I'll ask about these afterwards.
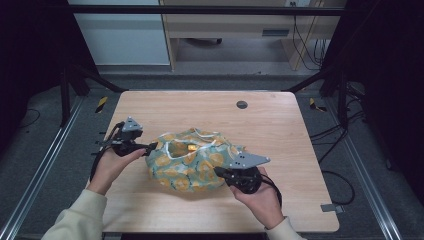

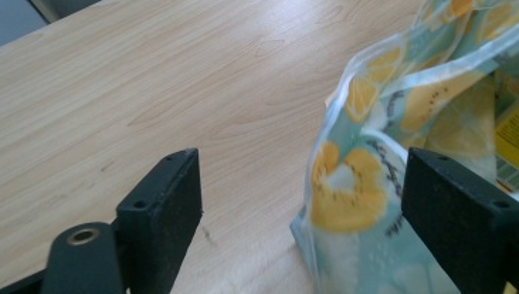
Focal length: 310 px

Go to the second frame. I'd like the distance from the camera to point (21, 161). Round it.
25 cm
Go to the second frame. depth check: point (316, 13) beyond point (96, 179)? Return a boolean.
True
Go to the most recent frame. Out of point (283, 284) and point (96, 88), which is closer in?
Point (283, 284)
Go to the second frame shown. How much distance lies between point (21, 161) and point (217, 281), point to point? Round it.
19 cm
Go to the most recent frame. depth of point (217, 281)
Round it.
19 cm
